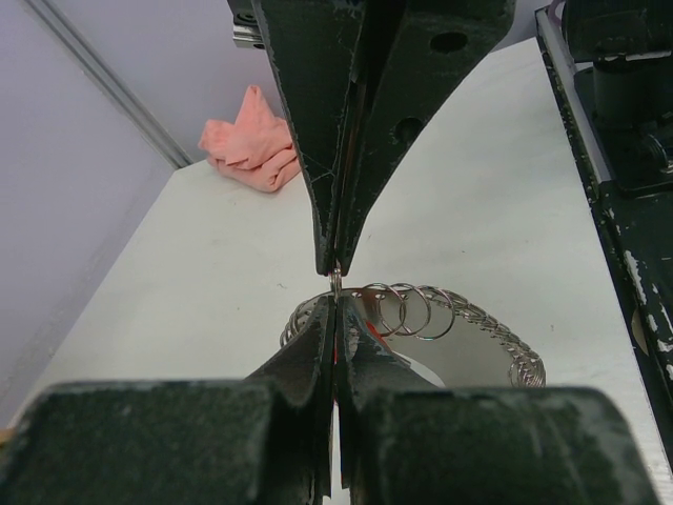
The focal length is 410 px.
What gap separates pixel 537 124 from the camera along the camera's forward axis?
439 millimetres

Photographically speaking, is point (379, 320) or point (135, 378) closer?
point (379, 320)

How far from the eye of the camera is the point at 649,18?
27.7 cm

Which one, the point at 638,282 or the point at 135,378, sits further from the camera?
the point at 135,378

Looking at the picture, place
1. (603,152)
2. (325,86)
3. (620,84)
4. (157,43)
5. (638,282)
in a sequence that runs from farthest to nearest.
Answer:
(157,43), (603,152), (620,84), (638,282), (325,86)

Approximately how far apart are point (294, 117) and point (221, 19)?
0.669m

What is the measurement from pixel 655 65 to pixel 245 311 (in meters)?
0.433

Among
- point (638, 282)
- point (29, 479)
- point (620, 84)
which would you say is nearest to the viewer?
point (29, 479)

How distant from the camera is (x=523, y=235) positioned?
13.94 inches

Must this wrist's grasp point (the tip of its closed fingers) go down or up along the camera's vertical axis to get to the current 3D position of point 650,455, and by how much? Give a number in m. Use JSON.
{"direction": "down", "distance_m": 0.092}

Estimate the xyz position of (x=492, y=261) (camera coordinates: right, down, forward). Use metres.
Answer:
(0.128, 0.008, 0.351)

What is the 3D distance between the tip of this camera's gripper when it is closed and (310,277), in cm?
29.7

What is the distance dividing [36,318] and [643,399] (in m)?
0.731

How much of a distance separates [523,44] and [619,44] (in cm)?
29.5

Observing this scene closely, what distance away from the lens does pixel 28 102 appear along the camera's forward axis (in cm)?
64.4

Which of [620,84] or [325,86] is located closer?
[325,86]

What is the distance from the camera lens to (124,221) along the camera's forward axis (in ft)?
2.494

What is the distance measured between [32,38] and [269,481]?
2.907ft

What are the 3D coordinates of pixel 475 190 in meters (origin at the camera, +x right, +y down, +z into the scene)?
(0.135, -0.062, 0.416)

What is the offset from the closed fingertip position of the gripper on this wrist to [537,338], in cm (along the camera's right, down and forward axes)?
(14.1, 4.2, 14.2)

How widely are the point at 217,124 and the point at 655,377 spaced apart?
0.669 m

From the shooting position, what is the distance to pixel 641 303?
0.273m

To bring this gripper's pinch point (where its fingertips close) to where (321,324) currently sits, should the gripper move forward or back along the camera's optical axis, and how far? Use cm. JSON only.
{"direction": "back", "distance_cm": 3.7}

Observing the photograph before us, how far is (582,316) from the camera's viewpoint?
0.287 m

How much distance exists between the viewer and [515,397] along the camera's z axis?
0.033m

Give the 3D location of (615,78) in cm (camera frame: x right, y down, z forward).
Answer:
(22.6, -14.3, 33.5)

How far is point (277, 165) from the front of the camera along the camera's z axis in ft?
1.921
